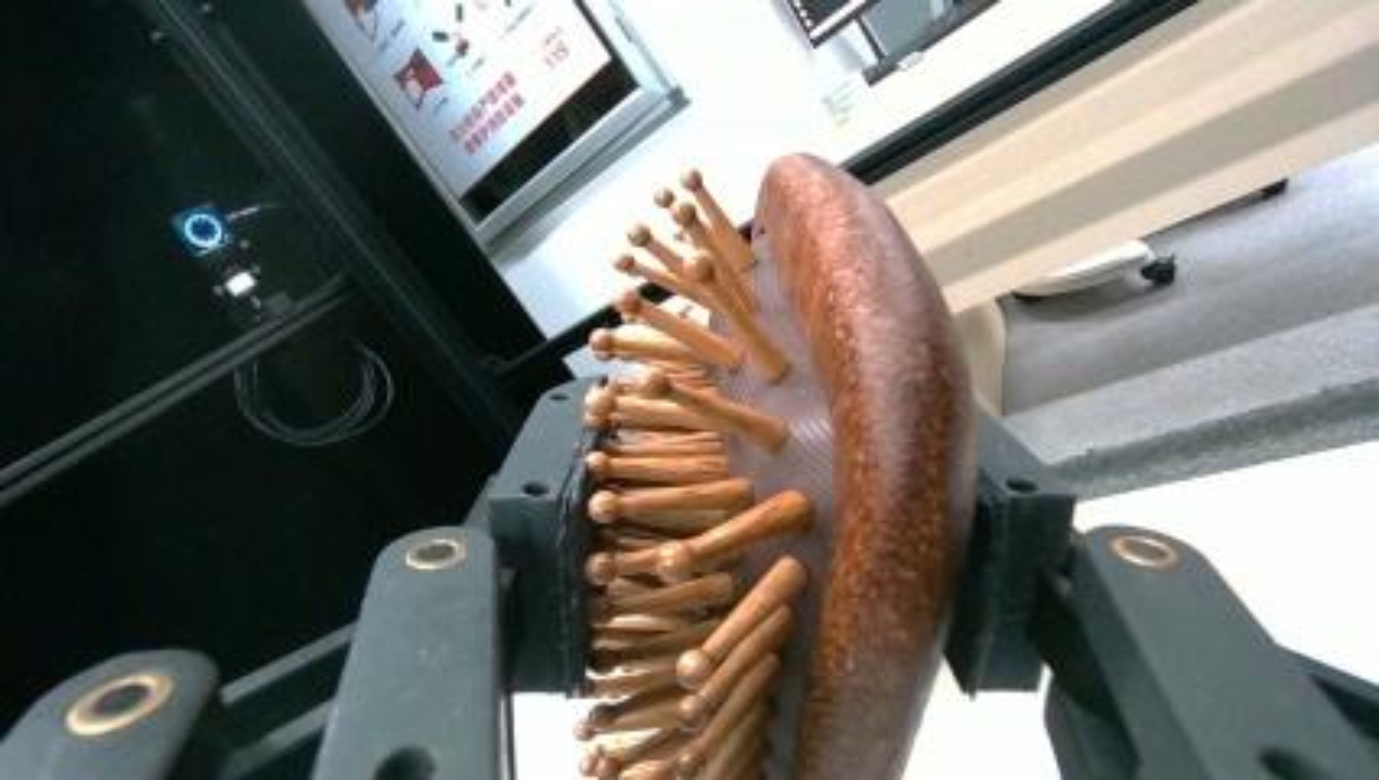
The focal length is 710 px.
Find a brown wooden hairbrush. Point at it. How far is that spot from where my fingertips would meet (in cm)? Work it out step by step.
Where the fingertips would meet: at (743, 431), depth ~ 11.2 cm
Brown wooden hairbrush: at (772, 567), depth ~ 8.7 cm
Forward = object depth - fingertip depth = 8.7 - 11.2 = -2.5 cm
Right of the fingertips ~ 0.2 cm
Down from the fingertips ~ 1.5 cm
Distance = sqrt(forward**2 + right**2 + down**2) = sqrt((-2.5)**2 + 0.2**2 + 1.5**2) = 2.9 cm
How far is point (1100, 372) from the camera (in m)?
1.44
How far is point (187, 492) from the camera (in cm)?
115.0
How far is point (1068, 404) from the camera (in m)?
1.41
